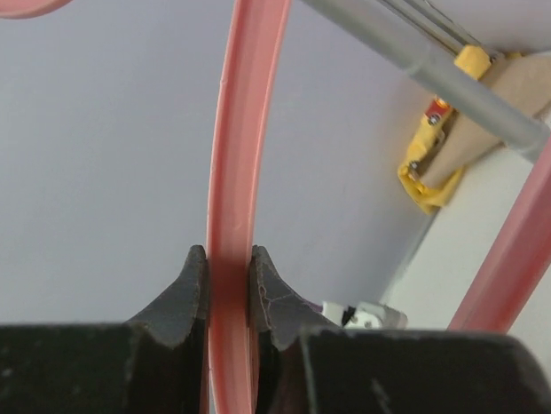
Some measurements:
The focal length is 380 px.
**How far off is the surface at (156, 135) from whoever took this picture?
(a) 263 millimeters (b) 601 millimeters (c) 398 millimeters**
b

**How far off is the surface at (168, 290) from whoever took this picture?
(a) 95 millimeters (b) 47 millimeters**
a

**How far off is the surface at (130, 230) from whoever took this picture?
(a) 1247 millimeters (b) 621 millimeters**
b

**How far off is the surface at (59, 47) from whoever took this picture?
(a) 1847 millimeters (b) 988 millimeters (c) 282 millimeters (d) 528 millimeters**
d

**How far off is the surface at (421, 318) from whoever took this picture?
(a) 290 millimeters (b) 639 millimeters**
b

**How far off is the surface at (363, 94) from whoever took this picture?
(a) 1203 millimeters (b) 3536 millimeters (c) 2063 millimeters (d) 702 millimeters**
d

